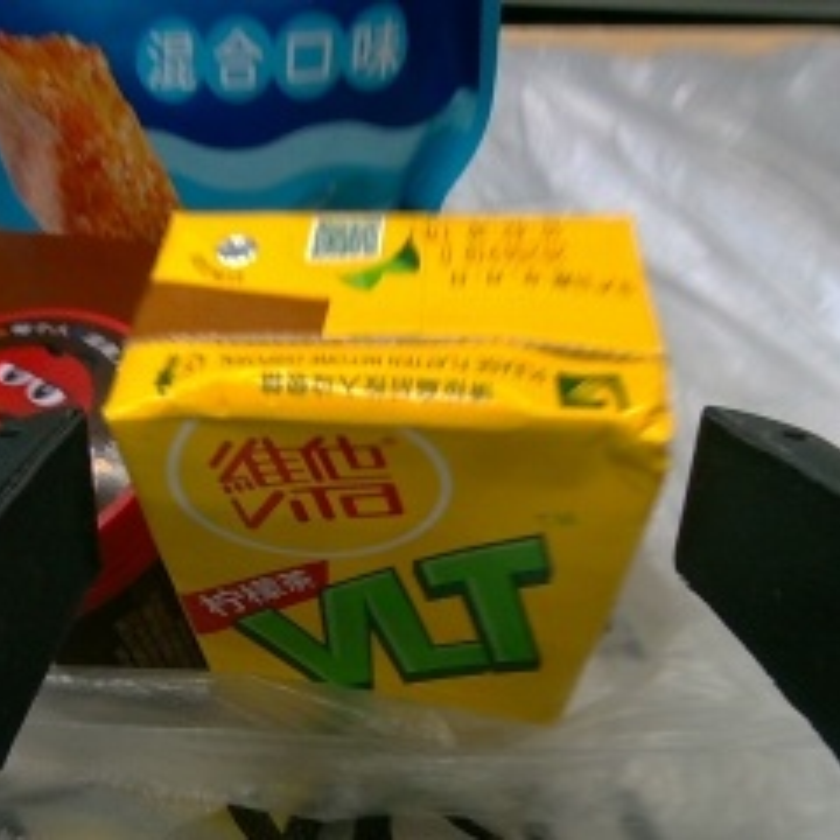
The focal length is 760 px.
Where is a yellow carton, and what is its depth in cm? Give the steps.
Pixel: (390, 414)
Edges: (126, 460), (662, 470)
Span in the image = √((662 - 126)² + (470 - 460)²) = 536 px
Real span ≈ 6.3 cm
Depth = focal length · real span / span in the image = 760 · 6.3 / 536 = 8.9 cm
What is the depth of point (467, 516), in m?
0.095
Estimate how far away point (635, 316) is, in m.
0.088
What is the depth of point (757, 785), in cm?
15.2
